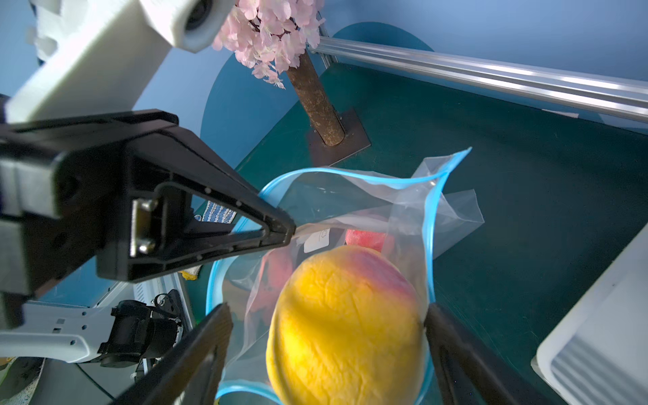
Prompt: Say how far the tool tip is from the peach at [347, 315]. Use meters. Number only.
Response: 0.012

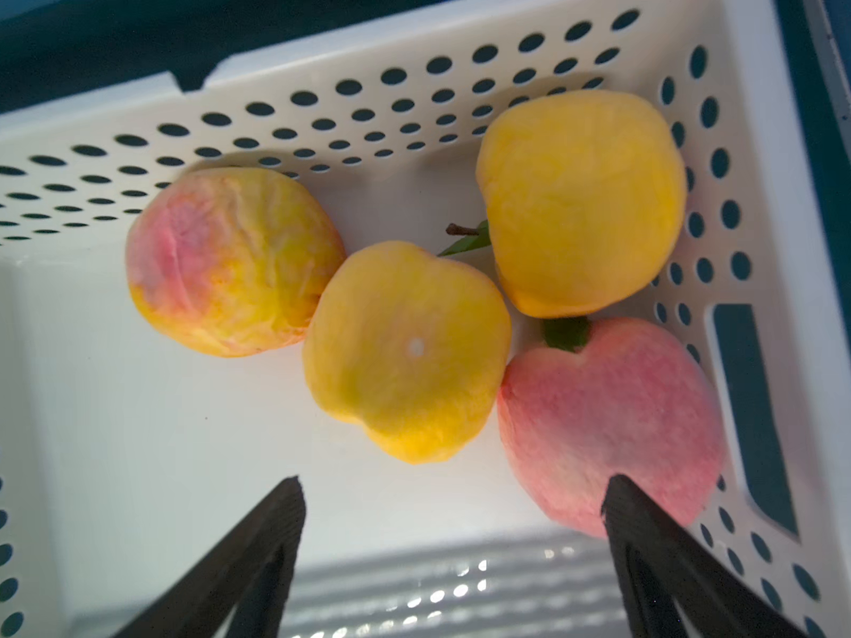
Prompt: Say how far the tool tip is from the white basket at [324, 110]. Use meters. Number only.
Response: 0.124

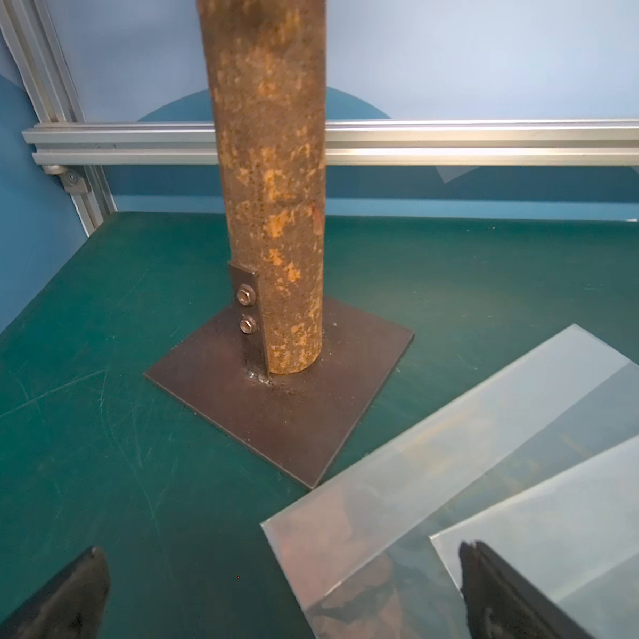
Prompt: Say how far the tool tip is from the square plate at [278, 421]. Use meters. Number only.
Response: 0.120

